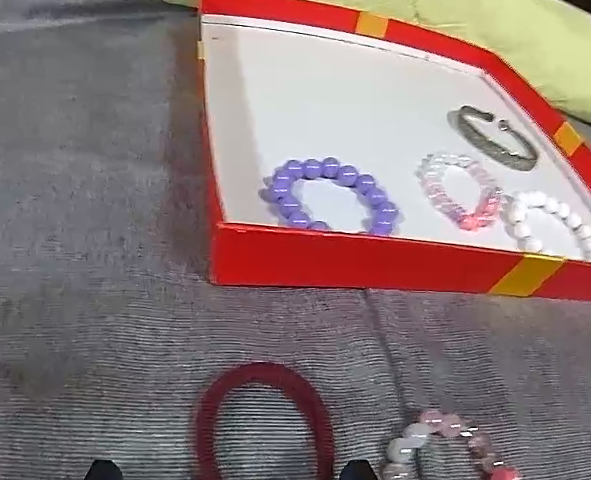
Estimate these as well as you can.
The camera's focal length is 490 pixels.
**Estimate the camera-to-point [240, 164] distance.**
22.0 cm.

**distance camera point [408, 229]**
21.6 cm.

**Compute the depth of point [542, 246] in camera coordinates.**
23.8 cm.

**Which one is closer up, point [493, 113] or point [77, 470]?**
Point [77, 470].

